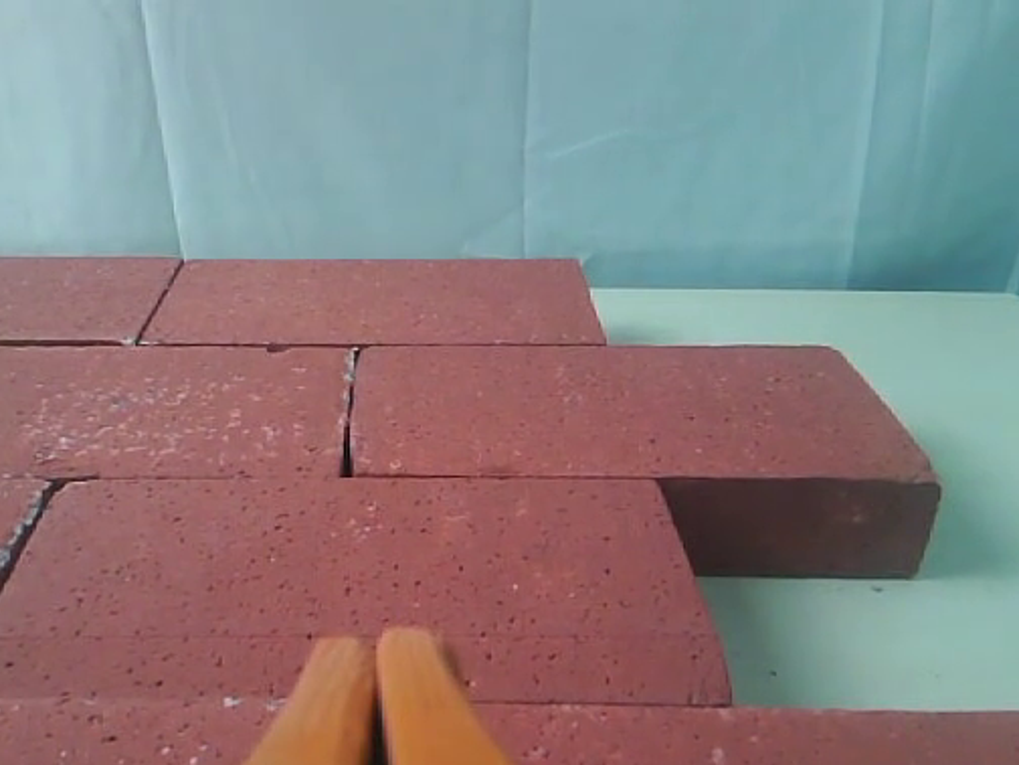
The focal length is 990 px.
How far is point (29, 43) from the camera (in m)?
0.658
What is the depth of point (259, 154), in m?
0.682
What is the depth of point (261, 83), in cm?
65.8
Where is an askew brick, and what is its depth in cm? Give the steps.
Pixel: (152, 587)
Edges: (7, 586), (699, 593)
Size in the image = √((699 − 7)² + (593 − 586)²) = 692 px
True size ≈ 23.5 cm
Depth = focal length × true size / size in the image = 990 × 23.5 / 692 = 33.6 cm
